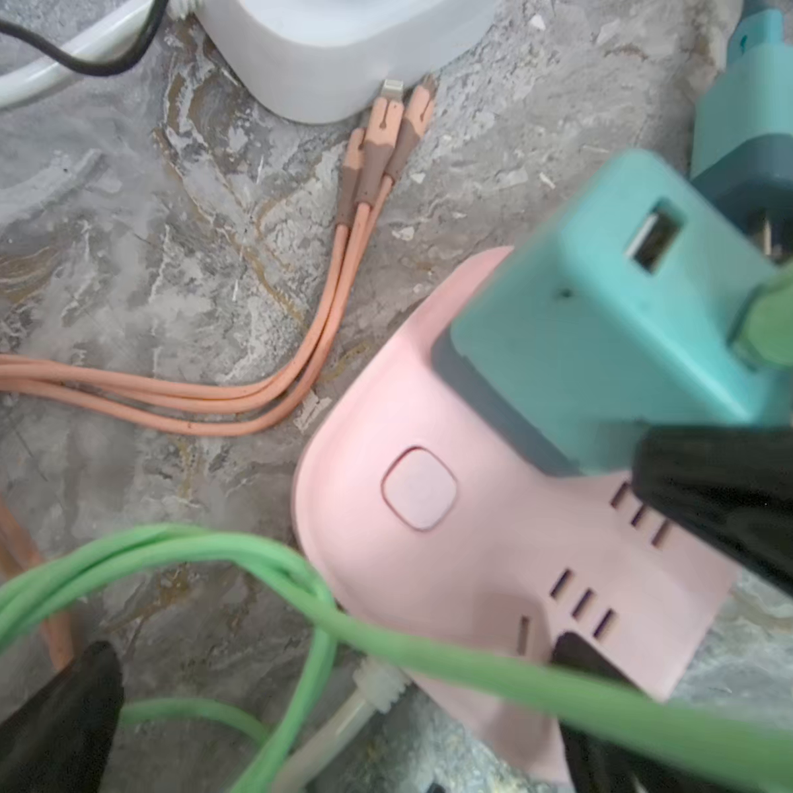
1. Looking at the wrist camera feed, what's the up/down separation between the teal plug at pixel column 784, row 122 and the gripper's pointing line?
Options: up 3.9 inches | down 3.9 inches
up 3.9 inches
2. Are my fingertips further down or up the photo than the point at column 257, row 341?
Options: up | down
down
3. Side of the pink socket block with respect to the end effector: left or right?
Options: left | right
right
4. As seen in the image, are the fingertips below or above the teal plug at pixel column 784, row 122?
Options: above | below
below
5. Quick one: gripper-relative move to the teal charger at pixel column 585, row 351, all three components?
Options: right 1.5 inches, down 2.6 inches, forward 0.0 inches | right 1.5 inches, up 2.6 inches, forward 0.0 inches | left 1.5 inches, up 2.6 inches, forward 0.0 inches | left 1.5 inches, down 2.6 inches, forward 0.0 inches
right 1.5 inches, up 2.6 inches, forward 0.0 inches
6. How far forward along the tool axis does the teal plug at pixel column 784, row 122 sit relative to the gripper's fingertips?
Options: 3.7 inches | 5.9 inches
3.7 inches
